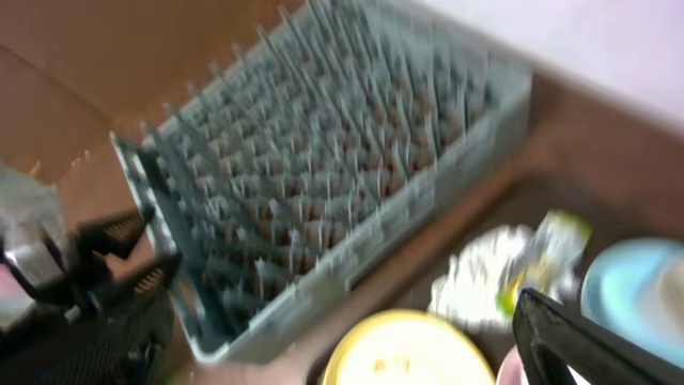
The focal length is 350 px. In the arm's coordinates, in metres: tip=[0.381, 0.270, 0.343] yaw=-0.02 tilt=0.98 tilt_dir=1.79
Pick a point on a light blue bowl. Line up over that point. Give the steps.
Light blue bowl: at (625, 272)
Where the gripper would land: (444, 369)
Error right in the image ≈ 0.188 m
Error up in the image ≈ 0.083 m
Image right, in the arm's axes = (cos(yaw), sin(yaw)) = (cos(-0.02), sin(-0.02)) = (1.000, -0.020)
Image up, in the arm's axes = (-sin(yaw), cos(yaw)) = (0.020, 1.000)
Move = error right × image right + error up × image up = 0.188 × (1.000, -0.020) + 0.083 × (0.020, 1.000) = (0.190, 0.079) m
Goal = tip + move = (0.381, 0.270) + (0.190, 0.079) = (0.571, 0.349) m
Length of the move = √(0.190² + 0.079²) = 0.206 m
Already lined up (within 0.02 m)? 0.206 ≥ 0.02, so no
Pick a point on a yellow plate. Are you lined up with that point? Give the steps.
Yellow plate: at (402, 348)
Where the gripper would land: (444, 369)
Error right in the image ≈ -0.043 m
Error up in the image ≈ 0.022 m
Image right, in the arm's axes = (cos(yaw), sin(yaw)) = (cos(-0.02), sin(-0.02)) = (1.000, -0.020)
Image up, in the arm's axes = (-sin(yaw), cos(yaw)) = (0.020, 1.000)
Move = error right × image right + error up × image up = -0.043 × (1.000, -0.020) + 0.022 × (0.020, 1.000) = (-0.043, 0.023) m
Goal = tip + move = (0.381, 0.270) + (-0.043, 0.023) = (0.338, 0.293) m
Length of the move = √((-0.043)² + 0.023²) = 0.049 m
Lined up (within 0.02 m)? 0.049 ≥ 0.02, so no
